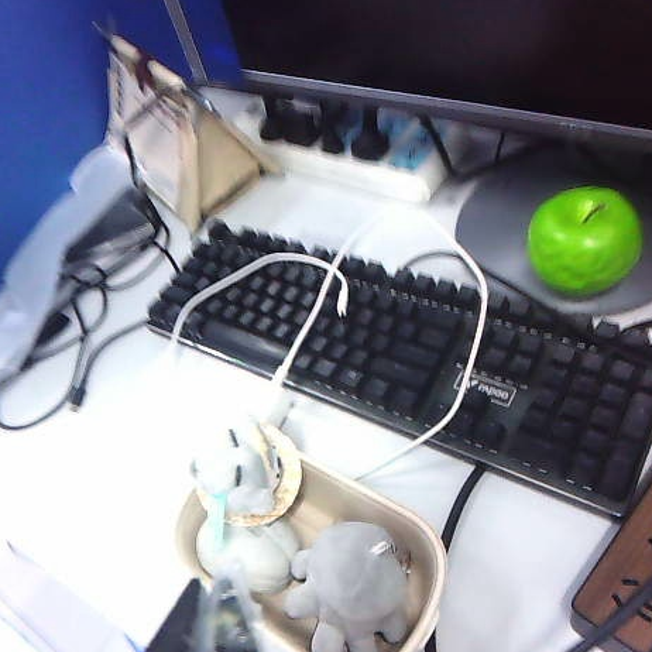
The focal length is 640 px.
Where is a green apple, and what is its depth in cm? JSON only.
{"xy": [584, 240], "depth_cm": 46.8}
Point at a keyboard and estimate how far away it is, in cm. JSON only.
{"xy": [568, 393], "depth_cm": 45.0}
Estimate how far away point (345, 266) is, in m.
0.57
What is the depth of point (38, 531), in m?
0.54
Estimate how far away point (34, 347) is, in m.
0.67
